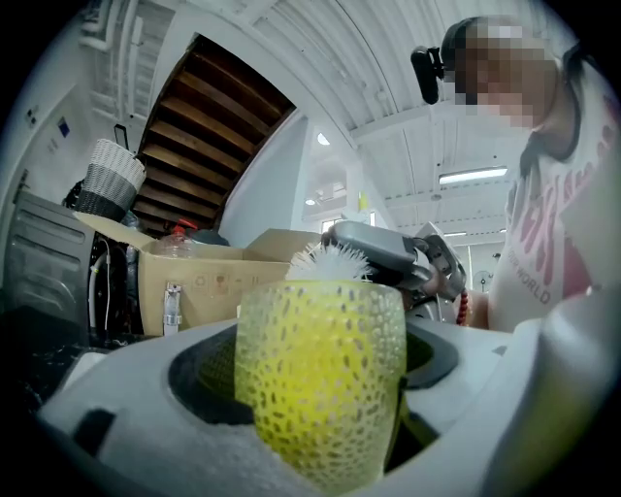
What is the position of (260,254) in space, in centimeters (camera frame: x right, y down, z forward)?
(-33.0, 5.5, 86.7)

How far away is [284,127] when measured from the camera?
156.1 centimetres

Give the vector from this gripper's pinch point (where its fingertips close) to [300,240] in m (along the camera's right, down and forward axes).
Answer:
(-0.087, -0.085, 0.708)

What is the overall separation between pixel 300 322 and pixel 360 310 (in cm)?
2.7

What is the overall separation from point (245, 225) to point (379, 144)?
207.7 centimetres

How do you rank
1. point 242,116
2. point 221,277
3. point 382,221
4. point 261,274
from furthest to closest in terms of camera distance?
1. point 382,221
2. point 242,116
3. point 261,274
4. point 221,277

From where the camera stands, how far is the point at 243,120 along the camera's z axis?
119.6cm

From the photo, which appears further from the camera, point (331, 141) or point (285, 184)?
point (331, 141)

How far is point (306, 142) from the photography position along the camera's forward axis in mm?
1209

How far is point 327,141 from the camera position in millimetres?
1543

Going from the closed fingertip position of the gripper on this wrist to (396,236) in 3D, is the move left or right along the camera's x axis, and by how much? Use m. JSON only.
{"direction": "right", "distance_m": 0.068}

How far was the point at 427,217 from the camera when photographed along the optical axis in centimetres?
328.9

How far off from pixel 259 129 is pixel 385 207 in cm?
291.2

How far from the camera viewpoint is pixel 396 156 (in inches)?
74.15

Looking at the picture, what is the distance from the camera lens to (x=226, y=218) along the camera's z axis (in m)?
2.02

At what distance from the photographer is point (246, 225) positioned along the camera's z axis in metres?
1.49

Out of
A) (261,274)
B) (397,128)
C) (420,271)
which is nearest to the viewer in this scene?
(420,271)

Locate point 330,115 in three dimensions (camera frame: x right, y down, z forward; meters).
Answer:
(0.170, -1.386, 1.253)

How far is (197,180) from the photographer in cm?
150.3

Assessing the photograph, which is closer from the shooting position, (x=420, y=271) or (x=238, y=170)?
(x=420, y=271)

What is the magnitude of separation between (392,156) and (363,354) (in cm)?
261.3

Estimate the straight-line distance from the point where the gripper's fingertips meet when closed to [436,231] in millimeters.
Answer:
151

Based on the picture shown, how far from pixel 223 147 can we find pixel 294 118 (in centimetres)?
92.2

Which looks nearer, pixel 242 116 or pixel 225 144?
pixel 242 116

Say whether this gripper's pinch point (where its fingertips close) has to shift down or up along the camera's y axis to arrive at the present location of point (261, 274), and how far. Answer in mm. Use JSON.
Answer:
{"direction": "down", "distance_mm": 53}

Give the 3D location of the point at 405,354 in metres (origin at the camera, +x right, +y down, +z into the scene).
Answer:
(0.053, 0.064, 0.066)

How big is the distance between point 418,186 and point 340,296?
11.071 feet
